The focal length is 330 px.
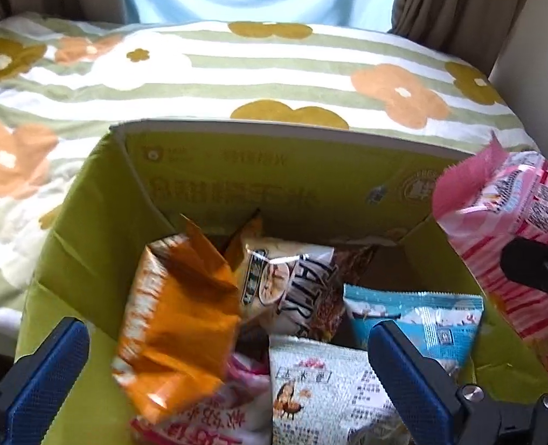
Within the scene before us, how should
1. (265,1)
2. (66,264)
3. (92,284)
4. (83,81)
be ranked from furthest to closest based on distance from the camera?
1. (265,1)
2. (83,81)
3. (92,284)
4. (66,264)

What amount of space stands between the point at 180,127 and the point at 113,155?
0.168ft

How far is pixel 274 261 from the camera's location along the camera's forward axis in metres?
0.221

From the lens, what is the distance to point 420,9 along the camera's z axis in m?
1.009

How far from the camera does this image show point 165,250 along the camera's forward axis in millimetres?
167

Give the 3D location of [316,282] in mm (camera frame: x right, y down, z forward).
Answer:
(29, 39, 220)

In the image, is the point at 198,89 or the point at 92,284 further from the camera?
the point at 198,89

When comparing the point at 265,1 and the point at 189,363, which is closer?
the point at 189,363

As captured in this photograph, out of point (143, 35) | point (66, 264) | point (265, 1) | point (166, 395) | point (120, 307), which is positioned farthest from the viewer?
point (265, 1)

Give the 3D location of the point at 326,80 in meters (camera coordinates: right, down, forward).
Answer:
(0.144, -0.369, 0.808)

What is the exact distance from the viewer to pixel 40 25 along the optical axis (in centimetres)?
80.2

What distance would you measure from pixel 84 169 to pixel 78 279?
69mm

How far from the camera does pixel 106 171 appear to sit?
20.4cm

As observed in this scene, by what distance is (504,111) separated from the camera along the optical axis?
2.792 feet

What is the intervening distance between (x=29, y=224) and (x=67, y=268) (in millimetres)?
429

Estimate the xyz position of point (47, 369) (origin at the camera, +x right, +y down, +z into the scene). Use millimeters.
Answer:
(-61, 41, 69)

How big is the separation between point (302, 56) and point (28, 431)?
968 millimetres

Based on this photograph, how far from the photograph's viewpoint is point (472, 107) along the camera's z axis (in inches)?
33.43

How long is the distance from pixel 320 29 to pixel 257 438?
1091 mm

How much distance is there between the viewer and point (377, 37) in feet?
3.197

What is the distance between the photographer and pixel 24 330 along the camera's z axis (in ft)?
0.393

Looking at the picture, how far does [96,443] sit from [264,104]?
71.1 cm

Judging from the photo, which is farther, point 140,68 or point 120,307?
point 140,68
